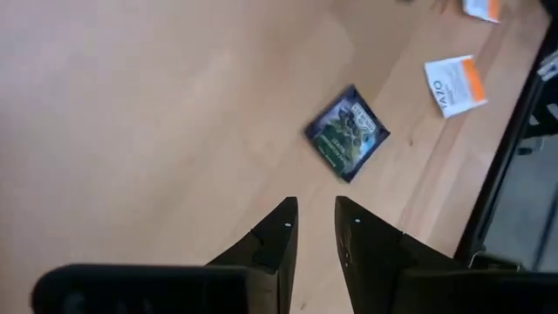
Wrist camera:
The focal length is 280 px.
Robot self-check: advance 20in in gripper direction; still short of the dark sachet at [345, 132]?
No
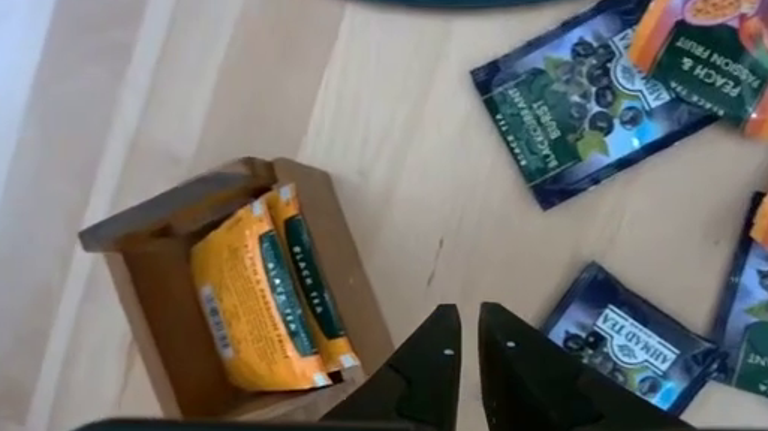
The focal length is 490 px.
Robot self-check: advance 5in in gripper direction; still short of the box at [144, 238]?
No
